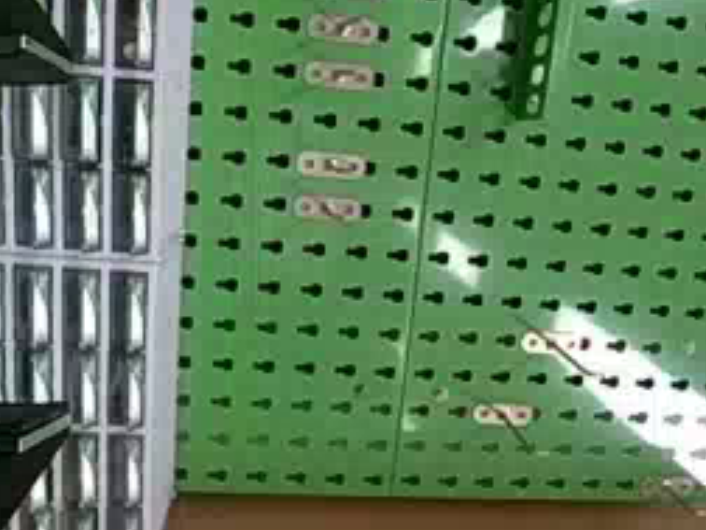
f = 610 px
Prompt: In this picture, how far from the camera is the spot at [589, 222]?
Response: Roughly 82 cm

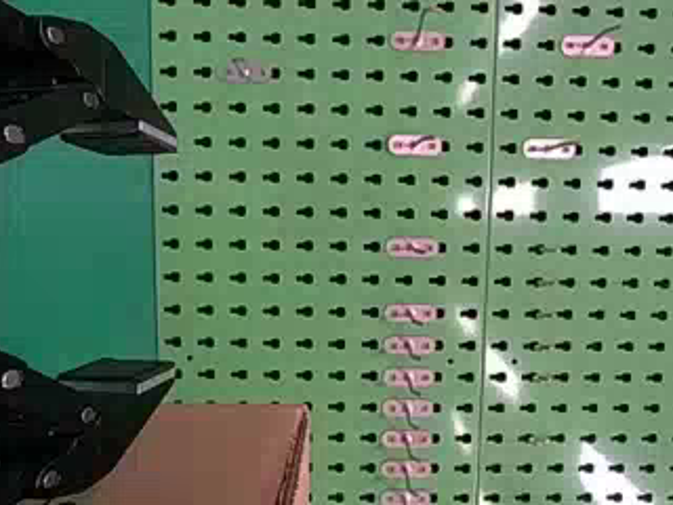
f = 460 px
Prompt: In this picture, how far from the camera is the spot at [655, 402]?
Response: Roughly 75 cm

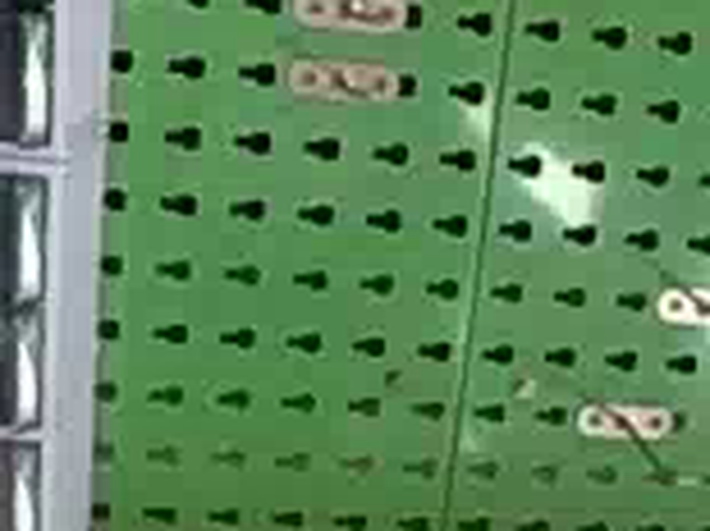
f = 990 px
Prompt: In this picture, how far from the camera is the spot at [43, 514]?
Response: Roughly 67 cm

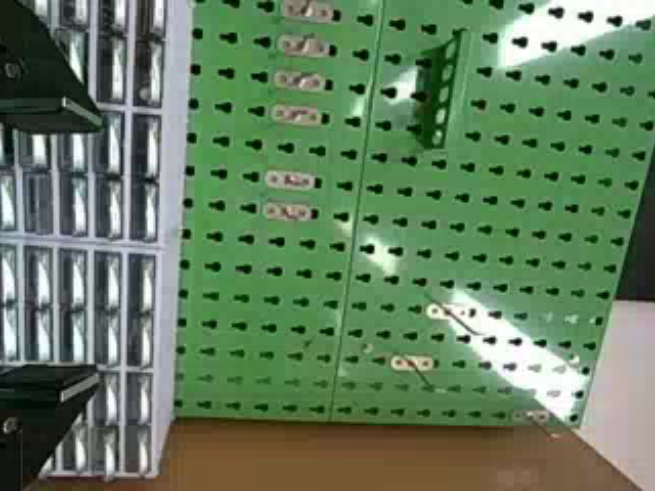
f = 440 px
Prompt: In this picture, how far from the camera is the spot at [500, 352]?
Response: Roughly 91 cm

